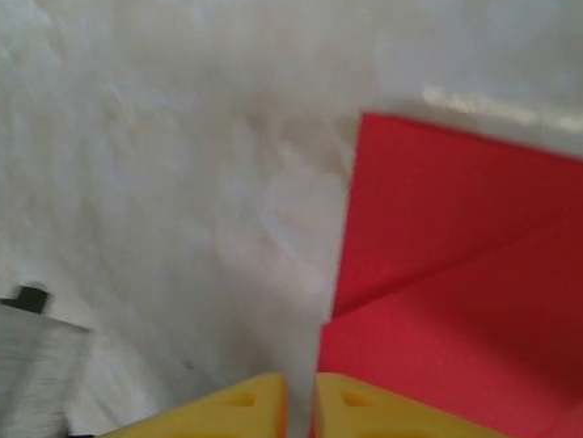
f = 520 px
[request] Estimate the distance from the camera to the point at x=565, y=130.
[reply] That's 9.7 cm.
[request] Estimate the distance from the camera to the point at x=566, y=291.
[reply] That's 9.4 cm.
[request] Estimate the distance from the camera to the point at x=488, y=265.
[reply] That's 10.4 cm.
[request] Estimate the distance from the camera to the point at x=274, y=337.
[reply] That's 16.4 cm.
